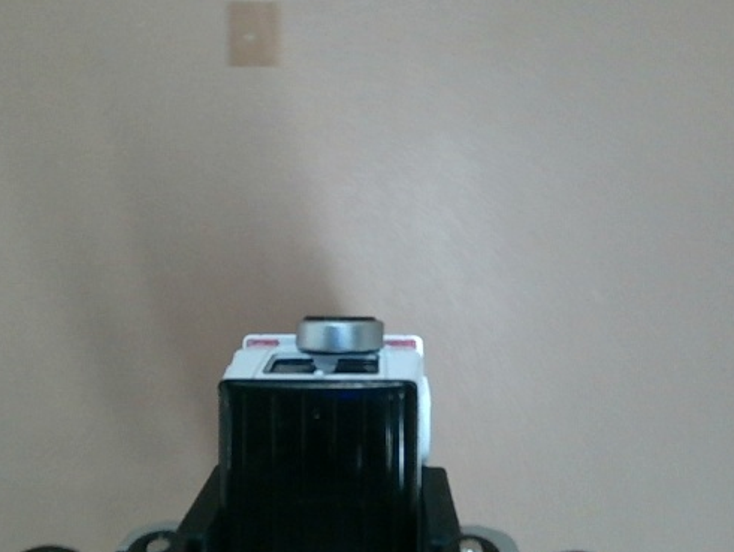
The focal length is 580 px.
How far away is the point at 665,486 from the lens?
0.948 feet

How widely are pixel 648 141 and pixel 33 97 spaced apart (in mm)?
289

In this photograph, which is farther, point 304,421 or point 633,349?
point 633,349

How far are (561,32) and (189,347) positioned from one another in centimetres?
23.2

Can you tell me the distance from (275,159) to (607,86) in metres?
0.16

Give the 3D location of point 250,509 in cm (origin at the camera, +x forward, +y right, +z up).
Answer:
(13.3, -2.7, -5.4)

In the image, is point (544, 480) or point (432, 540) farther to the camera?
point (544, 480)

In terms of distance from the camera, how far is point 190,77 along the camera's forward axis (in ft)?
0.88

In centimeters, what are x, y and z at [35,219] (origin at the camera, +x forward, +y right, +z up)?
(26.7, -15.3, 2.6)

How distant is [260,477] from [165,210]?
0.17 meters

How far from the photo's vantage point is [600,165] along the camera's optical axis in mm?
279

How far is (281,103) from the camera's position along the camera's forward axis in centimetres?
27.0

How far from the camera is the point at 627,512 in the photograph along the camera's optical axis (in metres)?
0.29

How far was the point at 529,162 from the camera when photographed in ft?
0.91

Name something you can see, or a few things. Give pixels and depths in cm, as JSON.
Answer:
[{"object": "white jeep toy", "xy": [323, 467], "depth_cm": 13.3}]

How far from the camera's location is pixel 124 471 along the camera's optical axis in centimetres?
27.4

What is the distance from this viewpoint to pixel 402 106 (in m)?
0.27

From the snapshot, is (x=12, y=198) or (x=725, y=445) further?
(x=725, y=445)
